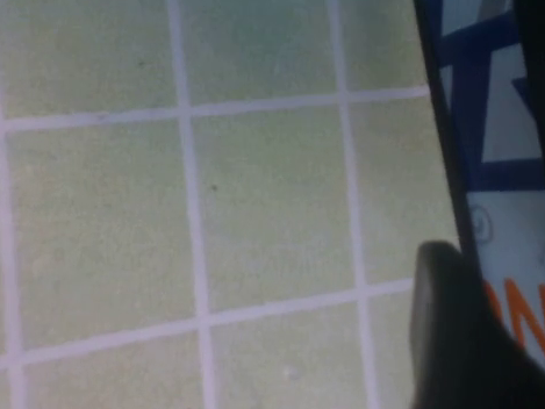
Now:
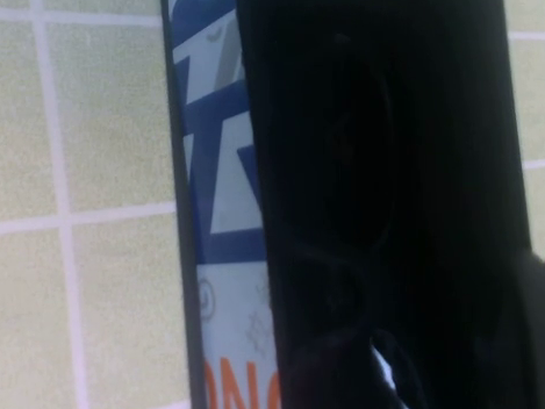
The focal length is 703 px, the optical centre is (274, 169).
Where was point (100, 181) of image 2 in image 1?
[371, 63]
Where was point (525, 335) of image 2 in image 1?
on the gripper
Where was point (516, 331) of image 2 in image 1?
on the gripper
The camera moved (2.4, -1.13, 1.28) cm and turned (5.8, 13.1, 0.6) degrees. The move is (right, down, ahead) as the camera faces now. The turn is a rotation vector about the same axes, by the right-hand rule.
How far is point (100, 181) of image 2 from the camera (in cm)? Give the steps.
Same point in image 1: (371, 63)
Lens distortion: small
With the camera's turn undone = (371, 63) rotated by (-5.8, -13.1, -0.6) degrees = (208, 135)
Disparity in x = 208 - 100 = 108 px
Pixels from centre = 208 - 274 = -66 px
Depth = (focal length * move right - pixels from centre * move ahead) / disparity = (703 * 2.4 - (-66) * 1.28) / 108 = (1687.2 - (-84.48)) / 108 = 1771.68 / 108 = 16.4 cm
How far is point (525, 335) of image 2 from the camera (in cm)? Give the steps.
Same point in image 1: it moves with the camera, so can't triangulate
Depth: about 8.6 cm
